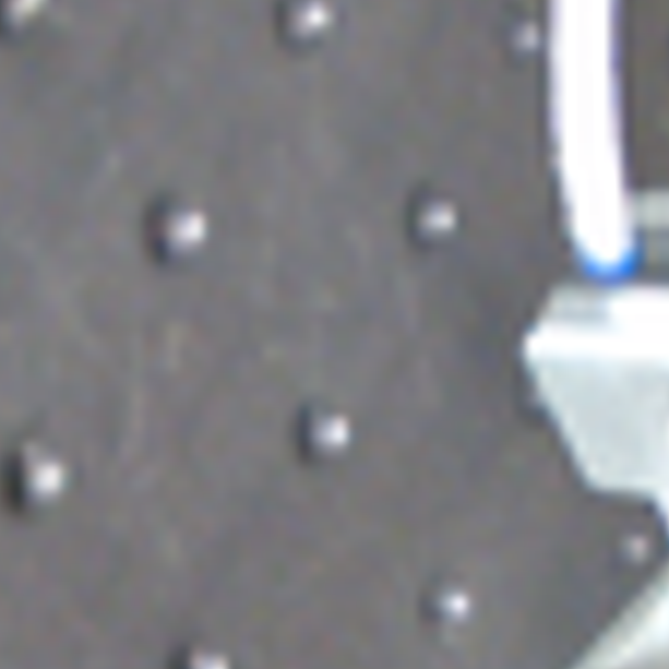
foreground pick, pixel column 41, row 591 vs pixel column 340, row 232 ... pixel column 41, row 591
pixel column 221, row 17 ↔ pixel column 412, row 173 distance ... 1 inch
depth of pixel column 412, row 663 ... 6 inches
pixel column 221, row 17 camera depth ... 5 inches
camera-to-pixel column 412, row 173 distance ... 6 inches
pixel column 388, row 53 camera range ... 6 inches
